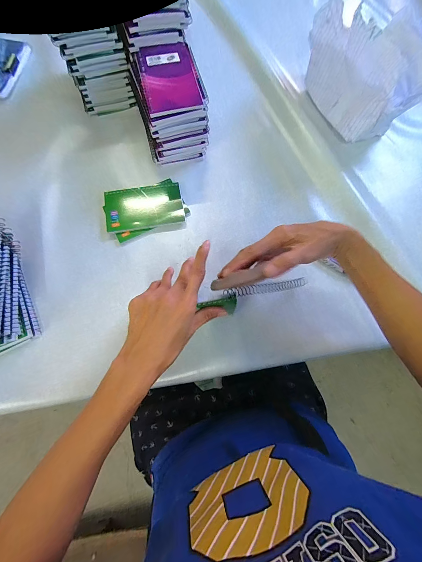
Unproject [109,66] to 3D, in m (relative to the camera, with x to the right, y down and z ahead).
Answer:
(-0.176, -0.373, 0.434)

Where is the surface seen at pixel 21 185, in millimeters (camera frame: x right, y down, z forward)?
(-334, -169, 440)

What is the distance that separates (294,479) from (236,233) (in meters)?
0.339

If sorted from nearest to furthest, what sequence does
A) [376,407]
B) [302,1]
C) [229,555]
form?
[229,555] → [302,1] → [376,407]

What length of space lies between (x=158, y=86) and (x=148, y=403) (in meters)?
0.555

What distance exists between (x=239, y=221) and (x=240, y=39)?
0.451m

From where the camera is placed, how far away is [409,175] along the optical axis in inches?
18.83

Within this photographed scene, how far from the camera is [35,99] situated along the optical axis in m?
0.509

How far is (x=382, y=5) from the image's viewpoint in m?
0.654

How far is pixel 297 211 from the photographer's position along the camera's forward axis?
447mm

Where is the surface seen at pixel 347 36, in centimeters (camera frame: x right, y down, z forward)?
(22.5, -40.5, 41.3)

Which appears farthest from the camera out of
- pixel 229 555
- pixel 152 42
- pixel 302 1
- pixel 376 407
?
pixel 376 407

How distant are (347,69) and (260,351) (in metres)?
0.505

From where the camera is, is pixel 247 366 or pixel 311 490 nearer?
pixel 311 490

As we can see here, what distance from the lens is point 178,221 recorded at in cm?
43.0

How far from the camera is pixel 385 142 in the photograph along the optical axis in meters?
0.498

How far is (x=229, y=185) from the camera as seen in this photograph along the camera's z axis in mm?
460

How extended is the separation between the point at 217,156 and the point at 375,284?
1.188ft

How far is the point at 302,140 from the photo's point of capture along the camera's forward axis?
48.3 centimetres

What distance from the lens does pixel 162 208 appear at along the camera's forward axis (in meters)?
0.431

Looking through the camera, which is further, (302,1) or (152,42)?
(302,1)

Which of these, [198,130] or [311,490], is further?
[198,130]

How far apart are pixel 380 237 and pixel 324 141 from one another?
0.721 ft
